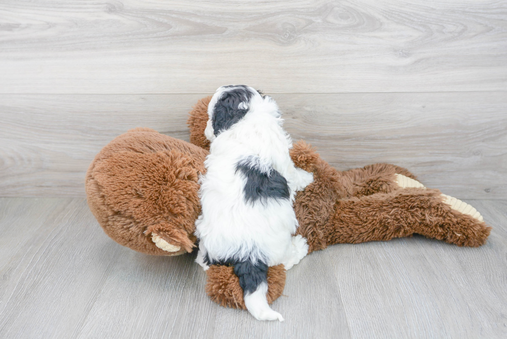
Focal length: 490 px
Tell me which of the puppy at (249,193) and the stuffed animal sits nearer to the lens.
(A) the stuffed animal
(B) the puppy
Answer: (B)
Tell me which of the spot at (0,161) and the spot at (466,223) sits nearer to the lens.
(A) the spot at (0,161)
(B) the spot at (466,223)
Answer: (B)
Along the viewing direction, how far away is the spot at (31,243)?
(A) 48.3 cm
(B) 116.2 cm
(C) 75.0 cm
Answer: (C)
